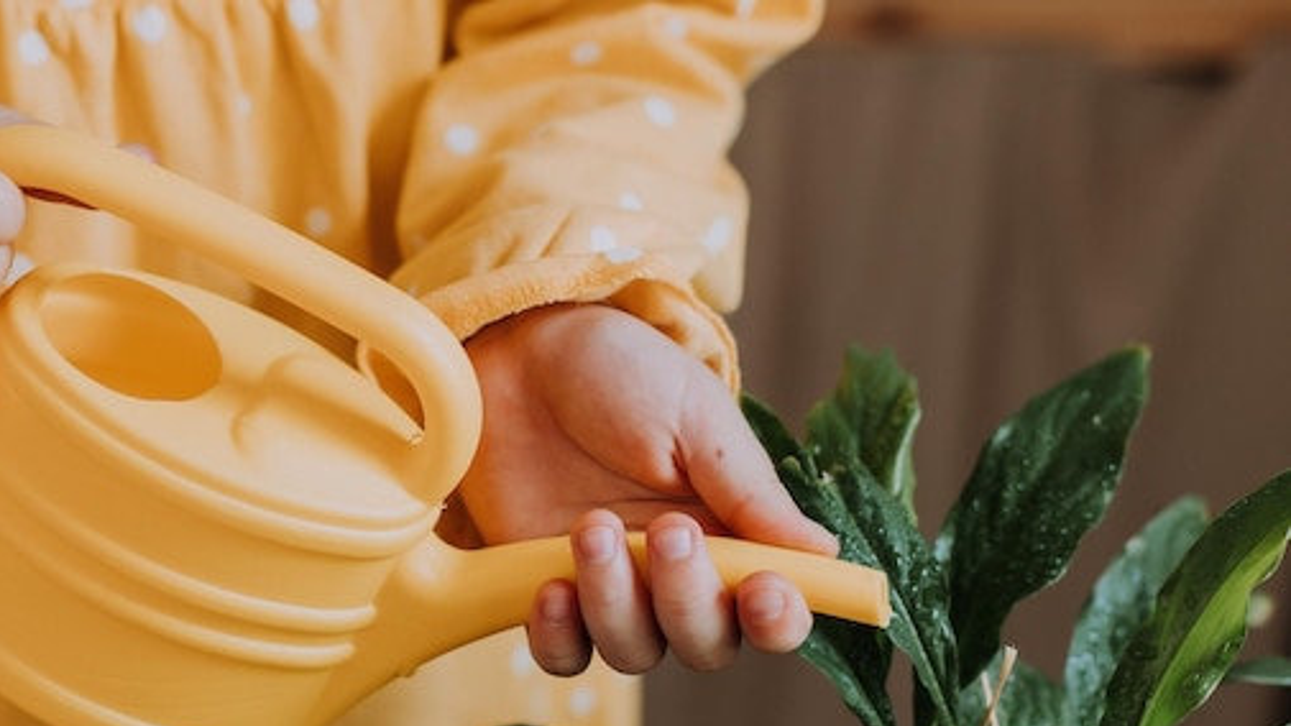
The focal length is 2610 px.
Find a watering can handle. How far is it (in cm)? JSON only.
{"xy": [264, 269], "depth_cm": 66.2}
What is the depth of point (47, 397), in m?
0.666
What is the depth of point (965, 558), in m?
0.801
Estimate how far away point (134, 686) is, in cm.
70.5
